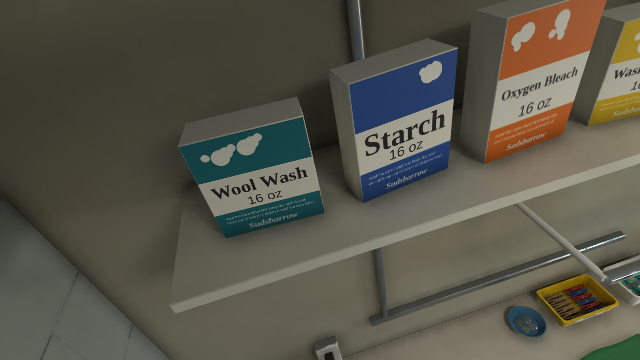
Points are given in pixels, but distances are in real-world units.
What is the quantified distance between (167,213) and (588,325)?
1318 mm

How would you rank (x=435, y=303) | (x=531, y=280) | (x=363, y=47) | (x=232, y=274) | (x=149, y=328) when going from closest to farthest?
(x=232, y=274)
(x=363, y=47)
(x=149, y=328)
(x=435, y=303)
(x=531, y=280)

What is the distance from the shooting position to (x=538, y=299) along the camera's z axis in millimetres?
1147

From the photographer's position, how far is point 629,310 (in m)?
1.084

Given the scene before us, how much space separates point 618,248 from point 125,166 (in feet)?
5.101

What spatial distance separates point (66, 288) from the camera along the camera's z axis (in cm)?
59.9

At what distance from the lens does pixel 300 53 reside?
51.3 cm

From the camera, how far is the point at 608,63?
1.546 feet

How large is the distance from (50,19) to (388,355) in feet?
3.935

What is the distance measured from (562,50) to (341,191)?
13.80 inches

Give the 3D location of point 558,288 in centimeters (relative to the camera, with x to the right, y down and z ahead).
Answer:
(84.5, 38.4, 115.8)

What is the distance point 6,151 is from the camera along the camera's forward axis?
489mm

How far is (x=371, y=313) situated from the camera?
1010 millimetres

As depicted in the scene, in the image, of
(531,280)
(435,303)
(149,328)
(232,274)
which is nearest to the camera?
(232,274)

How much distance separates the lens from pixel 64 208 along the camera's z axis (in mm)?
564

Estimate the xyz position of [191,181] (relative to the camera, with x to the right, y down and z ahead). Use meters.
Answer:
(-0.234, 0.003, 0.595)

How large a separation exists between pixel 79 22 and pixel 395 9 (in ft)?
1.451

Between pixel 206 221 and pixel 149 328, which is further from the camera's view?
pixel 149 328

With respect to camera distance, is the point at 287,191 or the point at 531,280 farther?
the point at 531,280

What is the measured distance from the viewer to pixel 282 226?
474mm

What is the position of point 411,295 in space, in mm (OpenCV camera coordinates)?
(282, 356, 1008)

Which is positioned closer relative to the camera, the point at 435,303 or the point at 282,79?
the point at 282,79

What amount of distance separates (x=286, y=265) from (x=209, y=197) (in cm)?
13.4
